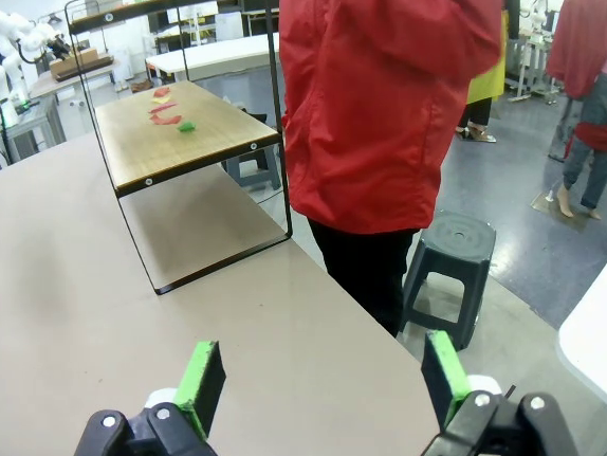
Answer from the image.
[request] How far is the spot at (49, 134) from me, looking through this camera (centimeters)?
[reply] It's 190.7 cm away.
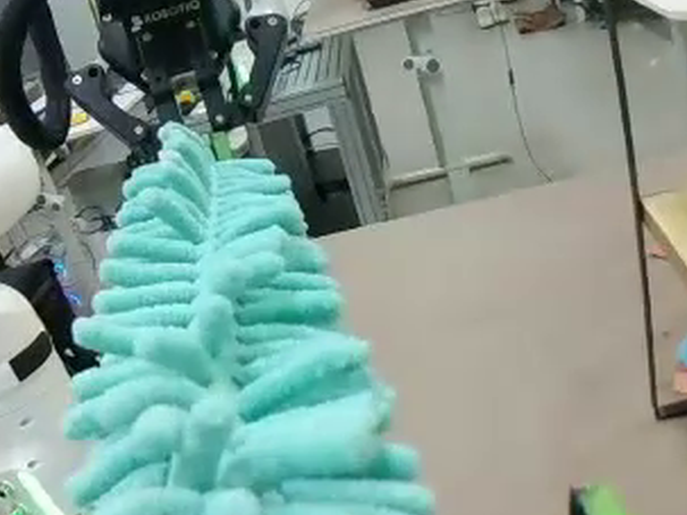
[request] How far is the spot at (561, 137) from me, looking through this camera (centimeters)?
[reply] It's 332.3 cm away.
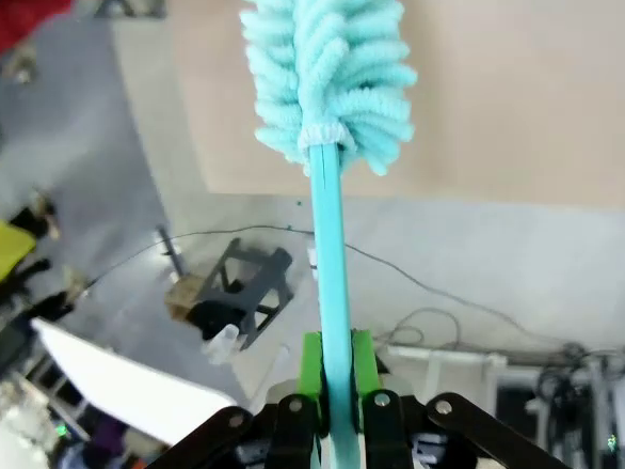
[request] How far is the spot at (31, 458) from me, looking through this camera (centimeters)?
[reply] It's 338.6 cm away.
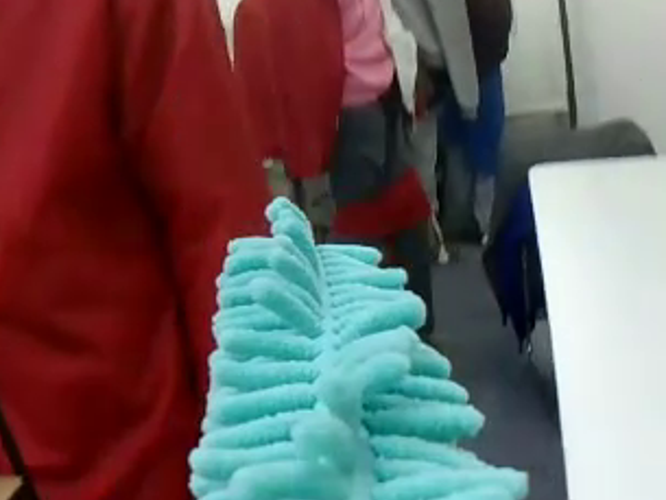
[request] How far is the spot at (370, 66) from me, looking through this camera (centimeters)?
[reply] It's 234.2 cm away.
